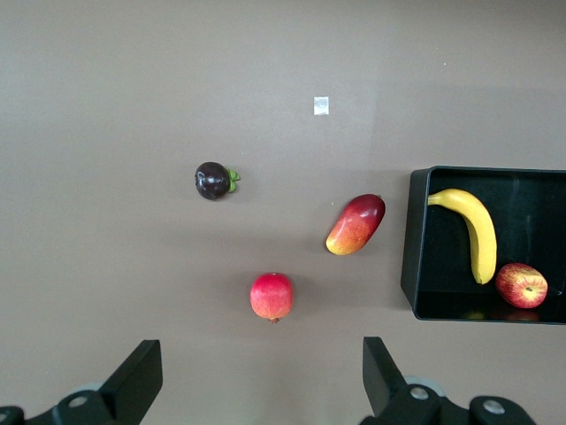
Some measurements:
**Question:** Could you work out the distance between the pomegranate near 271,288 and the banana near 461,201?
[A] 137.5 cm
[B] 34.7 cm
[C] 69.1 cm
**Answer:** B

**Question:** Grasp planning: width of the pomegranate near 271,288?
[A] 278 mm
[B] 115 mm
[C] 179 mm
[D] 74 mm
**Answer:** D

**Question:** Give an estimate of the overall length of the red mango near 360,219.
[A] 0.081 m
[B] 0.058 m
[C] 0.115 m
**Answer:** C

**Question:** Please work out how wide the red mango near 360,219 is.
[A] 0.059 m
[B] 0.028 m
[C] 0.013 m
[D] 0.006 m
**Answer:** A

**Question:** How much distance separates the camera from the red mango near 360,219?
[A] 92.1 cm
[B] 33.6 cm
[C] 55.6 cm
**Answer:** C

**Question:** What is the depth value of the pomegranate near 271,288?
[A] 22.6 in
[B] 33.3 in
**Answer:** A

